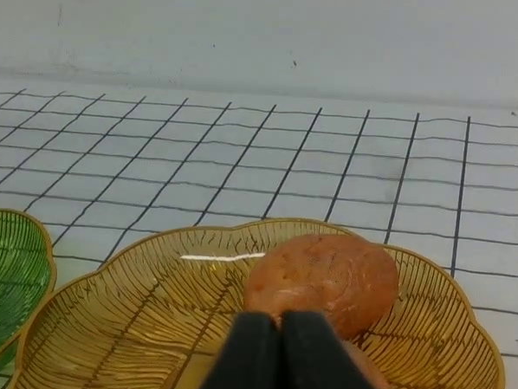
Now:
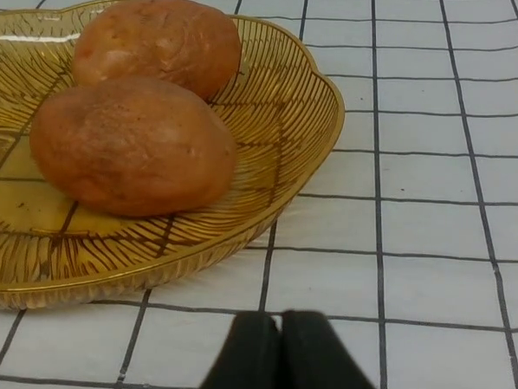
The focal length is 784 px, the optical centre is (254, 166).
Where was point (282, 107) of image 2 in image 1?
[439, 349]
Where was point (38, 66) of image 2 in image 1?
[207, 276]
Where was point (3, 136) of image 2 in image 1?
[176, 352]
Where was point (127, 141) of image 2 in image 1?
out of view
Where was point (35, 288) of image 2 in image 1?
out of view
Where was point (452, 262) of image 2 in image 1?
out of view
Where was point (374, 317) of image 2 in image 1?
out of view
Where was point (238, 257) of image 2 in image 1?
out of view
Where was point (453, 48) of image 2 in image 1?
out of view
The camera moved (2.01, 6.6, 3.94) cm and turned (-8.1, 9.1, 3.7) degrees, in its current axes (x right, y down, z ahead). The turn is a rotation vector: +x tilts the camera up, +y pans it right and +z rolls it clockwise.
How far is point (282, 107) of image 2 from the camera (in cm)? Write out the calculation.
In image 1: (439, 349)
Lens distortion: small
With the camera's turn undone = (439, 349) rotated by (8.1, -9.1, -3.7) degrees = (316, 224)
Parallax in y = 224 − 107 = 117 px
Pixels from centre = 224 − 166 = 58 px
Depth = (focal length × move down − pixels from centre × move ahead) ÷ parallax = (784 × 6.6 − 58 × 3.94) ÷ 117 = (5174.4 − 228.52) ÷ 117 = 4945.88 ÷ 117 = 42.3 cm
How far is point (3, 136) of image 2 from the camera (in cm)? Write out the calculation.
In image 1: (176, 352)
Lens distortion: small
With the camera's turn undone = (176, 352) rotated by (8.1, -9.1, -3.7) degrees = (59, 250)
Parallax in y = 250 − 136 = 114 px
Pixels from centre = 250 − 166 = 84 px
Depth = (focal length × move down − pixels from centre × move ahead) ÷ parallax = (784 × 6.6 − 84 × 3.94) ÷ 114 = (5174.4 − 330.96) ÷ 114 = 4843.44 ÷ 114 = 42.5 cm
